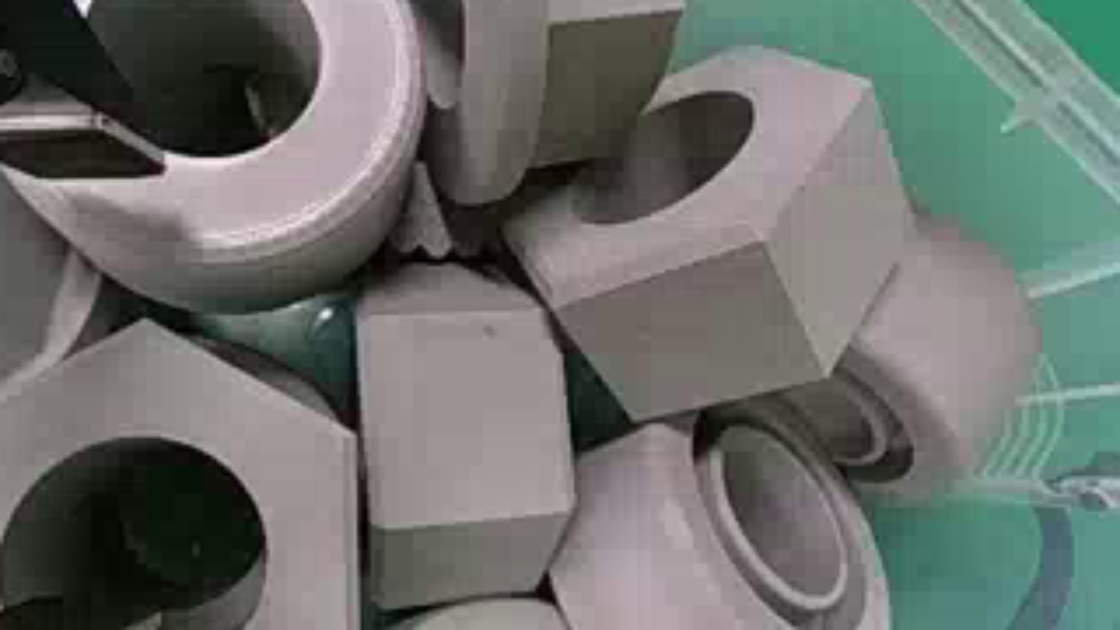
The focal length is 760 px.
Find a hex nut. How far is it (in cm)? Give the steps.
Pixel: (712, 250)
Edges: (586, 350), (881, 125)
Apparent size = √((881 - 586)² + (350 - 125)²) = 371 px
Physical size ≈ 8.3 cm
Depth = focal length · physical size / apparent size = 760 · 8.3 / 371 = 17.0 cm
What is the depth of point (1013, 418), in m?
0.234
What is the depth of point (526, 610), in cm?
21.6
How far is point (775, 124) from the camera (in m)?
0.172
